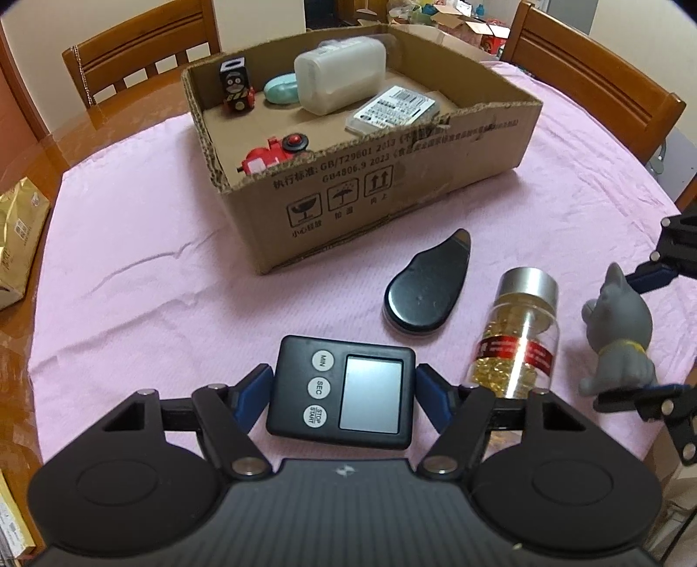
### Please work out how wide the flat black digital timer is. A rough figure will do.
approx. 66 mm

